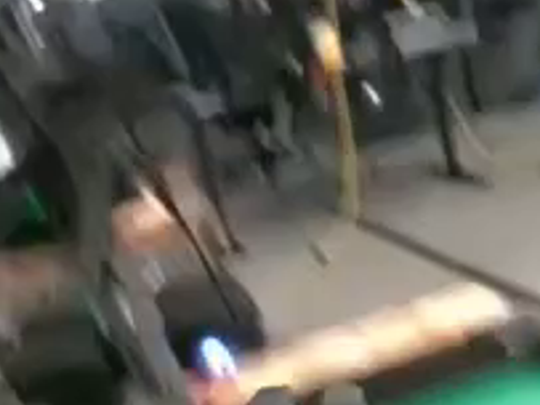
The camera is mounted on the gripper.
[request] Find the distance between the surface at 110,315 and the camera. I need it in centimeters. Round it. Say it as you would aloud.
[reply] sixty centimetres
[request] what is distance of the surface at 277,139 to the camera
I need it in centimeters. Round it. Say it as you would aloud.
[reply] five hundred thirty-four centimetres
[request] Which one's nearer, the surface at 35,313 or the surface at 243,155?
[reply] the surface at 35,313
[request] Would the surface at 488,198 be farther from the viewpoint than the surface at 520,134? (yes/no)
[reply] no
